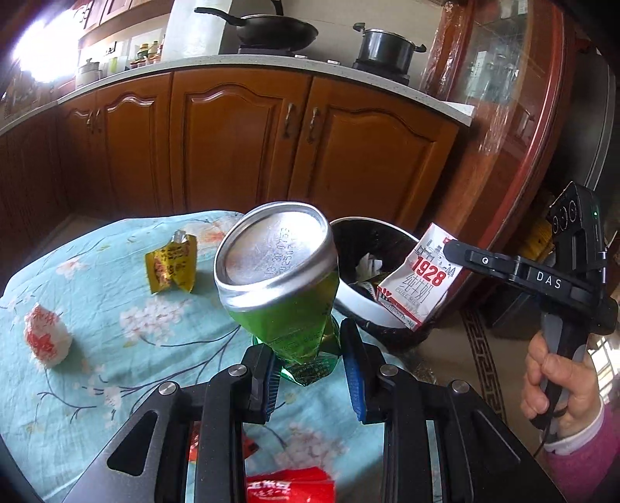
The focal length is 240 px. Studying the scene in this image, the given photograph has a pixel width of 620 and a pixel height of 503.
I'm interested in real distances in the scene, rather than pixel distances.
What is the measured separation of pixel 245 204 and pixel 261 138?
0.242 m

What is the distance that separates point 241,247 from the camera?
0.264 ft

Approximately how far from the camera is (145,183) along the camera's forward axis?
0.757 m

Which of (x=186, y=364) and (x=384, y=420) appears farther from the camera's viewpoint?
(x=186, y=364)

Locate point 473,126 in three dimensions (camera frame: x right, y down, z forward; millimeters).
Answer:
(560, -490, 601)

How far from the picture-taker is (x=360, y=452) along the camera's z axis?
0.510 ft

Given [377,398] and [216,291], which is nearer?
[377,398]

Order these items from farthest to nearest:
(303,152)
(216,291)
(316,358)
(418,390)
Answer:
(303,152) > (216,291) > (316,358) > (418,390)

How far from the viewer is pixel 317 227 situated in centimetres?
8.0

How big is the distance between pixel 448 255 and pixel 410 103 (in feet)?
1.913

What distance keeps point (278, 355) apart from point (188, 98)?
81.8 centimetres

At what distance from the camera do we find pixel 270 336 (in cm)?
7.9

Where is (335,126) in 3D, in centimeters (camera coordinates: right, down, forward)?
(6.1, -39.5, 59.8)

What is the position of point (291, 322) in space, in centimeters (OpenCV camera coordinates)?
(-0.7, 1.8, 7.6)

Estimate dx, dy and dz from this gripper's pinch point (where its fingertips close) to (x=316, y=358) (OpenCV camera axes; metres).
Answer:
(0.001, 0.010, -0.020)

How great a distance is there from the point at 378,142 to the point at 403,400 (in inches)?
27.46

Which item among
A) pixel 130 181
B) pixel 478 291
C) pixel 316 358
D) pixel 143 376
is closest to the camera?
pixel 316 358

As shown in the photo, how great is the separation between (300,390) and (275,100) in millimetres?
686

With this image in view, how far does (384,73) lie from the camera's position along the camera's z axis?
0.625 meters

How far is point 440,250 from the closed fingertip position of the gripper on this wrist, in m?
0.126

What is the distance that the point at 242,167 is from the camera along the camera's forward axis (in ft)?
2.307

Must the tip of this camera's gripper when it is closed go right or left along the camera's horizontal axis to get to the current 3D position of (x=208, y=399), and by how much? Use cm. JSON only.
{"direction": "left", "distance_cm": 3.3}

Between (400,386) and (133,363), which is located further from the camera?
(133,363)

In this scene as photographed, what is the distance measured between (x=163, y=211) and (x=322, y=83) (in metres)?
0.775

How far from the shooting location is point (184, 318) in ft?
0.732

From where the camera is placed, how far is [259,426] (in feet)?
0.541

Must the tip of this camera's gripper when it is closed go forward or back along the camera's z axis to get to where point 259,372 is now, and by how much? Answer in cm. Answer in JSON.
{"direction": "back", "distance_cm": 4.9}
